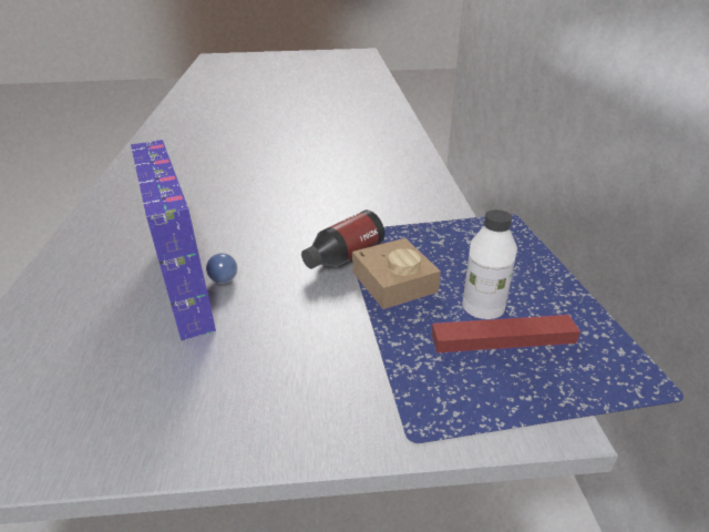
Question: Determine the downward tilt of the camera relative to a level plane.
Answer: 34°

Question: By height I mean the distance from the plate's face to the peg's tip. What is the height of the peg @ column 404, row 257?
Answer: 15 mm

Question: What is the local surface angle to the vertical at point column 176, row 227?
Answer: 0°

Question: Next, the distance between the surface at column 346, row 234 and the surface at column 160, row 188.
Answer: 255 mm

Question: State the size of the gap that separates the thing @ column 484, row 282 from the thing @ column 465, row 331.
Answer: 23 mm

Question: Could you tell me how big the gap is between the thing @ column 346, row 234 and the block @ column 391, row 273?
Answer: 8 mm

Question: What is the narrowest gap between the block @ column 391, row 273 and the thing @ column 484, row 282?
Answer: 35 mm

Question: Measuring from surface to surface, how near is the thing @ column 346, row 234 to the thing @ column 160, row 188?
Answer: 138 mm

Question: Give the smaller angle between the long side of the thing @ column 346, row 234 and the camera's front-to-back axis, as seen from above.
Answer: 47°

